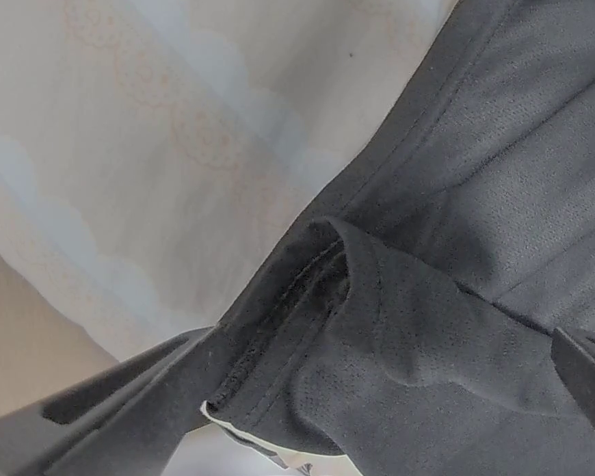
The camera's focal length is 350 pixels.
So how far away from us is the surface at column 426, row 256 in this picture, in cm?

13.0 cm.

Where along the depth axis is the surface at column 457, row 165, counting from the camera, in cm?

11.7 cm.

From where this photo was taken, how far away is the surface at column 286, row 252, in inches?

4.6 in.

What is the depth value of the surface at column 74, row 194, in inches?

4.6 in.

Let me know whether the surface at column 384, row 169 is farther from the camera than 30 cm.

No.

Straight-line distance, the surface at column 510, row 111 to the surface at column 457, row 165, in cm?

2.9 cm.

